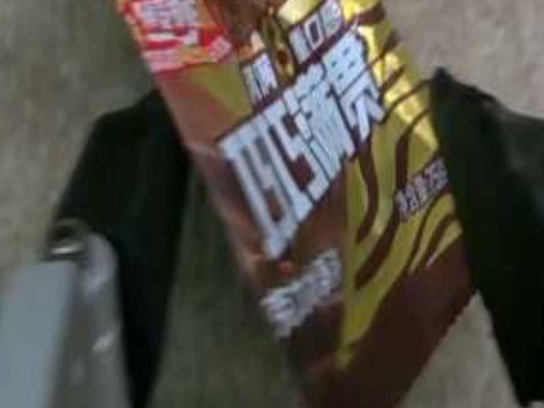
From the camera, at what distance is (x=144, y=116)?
0.334ft

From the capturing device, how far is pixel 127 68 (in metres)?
0.132

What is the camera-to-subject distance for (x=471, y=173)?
0.104 metres

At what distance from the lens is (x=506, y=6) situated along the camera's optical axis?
0.155m

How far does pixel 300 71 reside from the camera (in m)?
0.116

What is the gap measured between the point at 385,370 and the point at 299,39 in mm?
49

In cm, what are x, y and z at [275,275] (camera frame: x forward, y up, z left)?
(11.4, -1.0, 0.0)

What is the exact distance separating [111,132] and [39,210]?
0.106 feet

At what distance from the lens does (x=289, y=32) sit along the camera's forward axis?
11.6 centimetres

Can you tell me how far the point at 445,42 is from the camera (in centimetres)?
14.9

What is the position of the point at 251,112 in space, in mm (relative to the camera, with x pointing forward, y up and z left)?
(114, 13, 4)

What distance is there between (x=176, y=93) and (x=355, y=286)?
4.3 centimetres

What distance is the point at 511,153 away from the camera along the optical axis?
0.094 metres

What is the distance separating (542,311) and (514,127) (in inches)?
0.93

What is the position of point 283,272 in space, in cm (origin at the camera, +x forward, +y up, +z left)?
(11.4, -0.9, -0.2)

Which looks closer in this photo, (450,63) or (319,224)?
(319,224)

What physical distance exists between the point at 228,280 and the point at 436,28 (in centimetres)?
6.9

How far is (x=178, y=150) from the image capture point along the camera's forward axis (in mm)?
105

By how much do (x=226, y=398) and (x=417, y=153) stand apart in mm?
53
